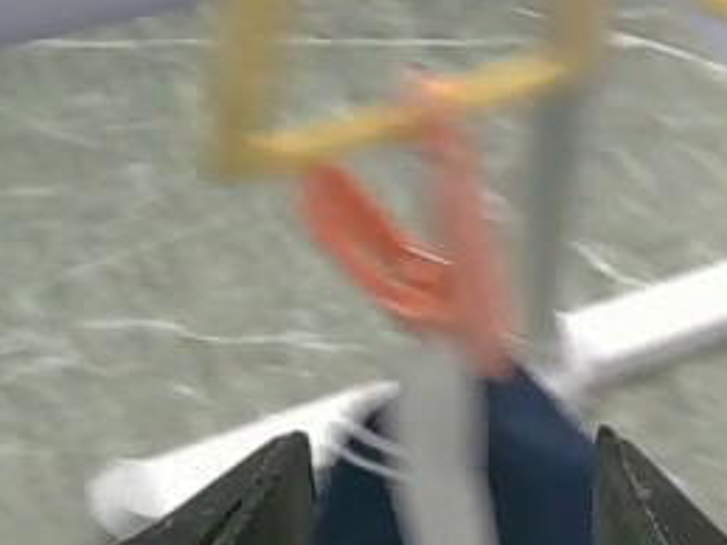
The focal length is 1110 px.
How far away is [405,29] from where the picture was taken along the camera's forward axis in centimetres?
68.2

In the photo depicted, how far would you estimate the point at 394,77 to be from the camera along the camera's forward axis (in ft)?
2.13

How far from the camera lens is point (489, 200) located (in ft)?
1.89

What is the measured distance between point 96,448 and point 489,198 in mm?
234

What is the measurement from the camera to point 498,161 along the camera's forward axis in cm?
59.8

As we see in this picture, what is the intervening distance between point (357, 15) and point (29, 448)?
13.51 inches

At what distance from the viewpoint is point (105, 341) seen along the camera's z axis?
51.9cm

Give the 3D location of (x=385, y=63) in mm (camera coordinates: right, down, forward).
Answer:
(14, -123, 660)

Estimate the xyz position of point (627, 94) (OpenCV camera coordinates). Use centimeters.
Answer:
(15.4, -10.4, 63.6)

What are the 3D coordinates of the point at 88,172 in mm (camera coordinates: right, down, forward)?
(-142, -51, 598)

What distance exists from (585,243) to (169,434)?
225 millimetres

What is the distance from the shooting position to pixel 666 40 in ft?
2.20

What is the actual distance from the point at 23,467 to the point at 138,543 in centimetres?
39.0

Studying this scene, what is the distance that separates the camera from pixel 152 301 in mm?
535

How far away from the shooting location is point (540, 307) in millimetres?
442

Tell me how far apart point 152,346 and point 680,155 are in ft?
0.98

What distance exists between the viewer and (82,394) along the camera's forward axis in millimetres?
499
